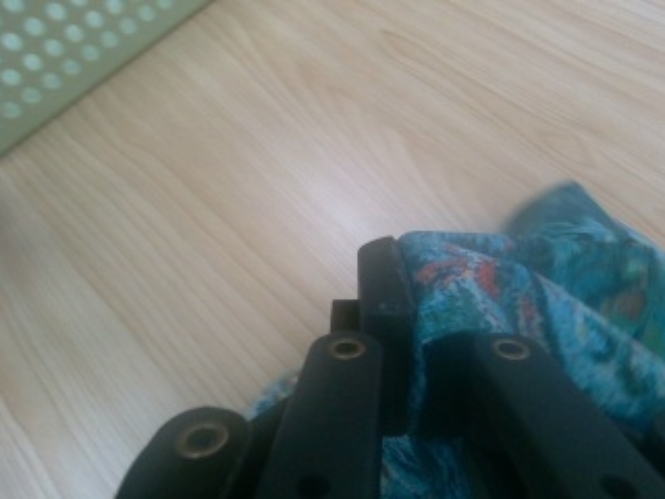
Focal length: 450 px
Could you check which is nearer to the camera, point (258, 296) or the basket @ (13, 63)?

Point (258, 296)

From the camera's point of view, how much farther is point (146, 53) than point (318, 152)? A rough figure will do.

Roughly 6 cm

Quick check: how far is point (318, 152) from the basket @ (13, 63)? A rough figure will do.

Roughly 19 cm

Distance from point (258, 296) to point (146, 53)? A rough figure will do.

Roughly 21 cm

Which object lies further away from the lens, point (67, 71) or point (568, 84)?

Point (67, 71)

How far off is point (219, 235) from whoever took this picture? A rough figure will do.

Roughly 25 cm

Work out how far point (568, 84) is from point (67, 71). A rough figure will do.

Roughly 31 cm

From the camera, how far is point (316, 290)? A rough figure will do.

Roughly 23 cm

